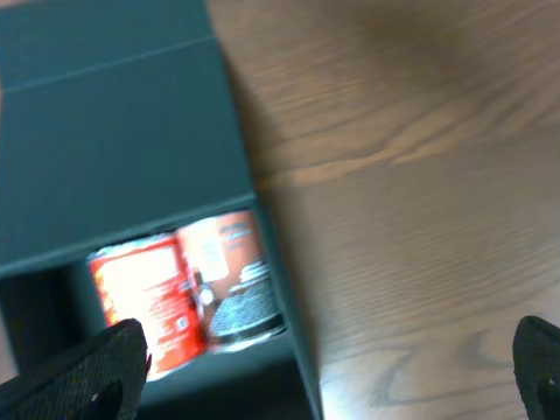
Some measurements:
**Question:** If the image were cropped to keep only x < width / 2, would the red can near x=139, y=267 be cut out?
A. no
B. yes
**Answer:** A

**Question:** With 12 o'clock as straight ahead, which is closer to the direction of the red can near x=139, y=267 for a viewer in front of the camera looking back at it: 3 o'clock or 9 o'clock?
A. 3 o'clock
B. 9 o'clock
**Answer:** A

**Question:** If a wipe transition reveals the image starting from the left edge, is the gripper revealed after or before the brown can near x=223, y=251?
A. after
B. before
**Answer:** A

